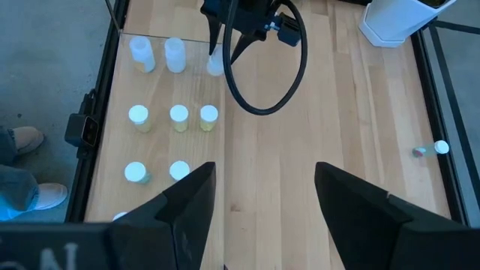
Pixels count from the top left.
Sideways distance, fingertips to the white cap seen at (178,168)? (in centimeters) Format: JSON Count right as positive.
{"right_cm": -9.3}

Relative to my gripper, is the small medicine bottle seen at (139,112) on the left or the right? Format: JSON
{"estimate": "left"}

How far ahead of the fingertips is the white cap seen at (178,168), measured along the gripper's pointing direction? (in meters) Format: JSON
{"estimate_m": 0.201}

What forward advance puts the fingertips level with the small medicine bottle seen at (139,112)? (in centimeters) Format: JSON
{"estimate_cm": 24.0}

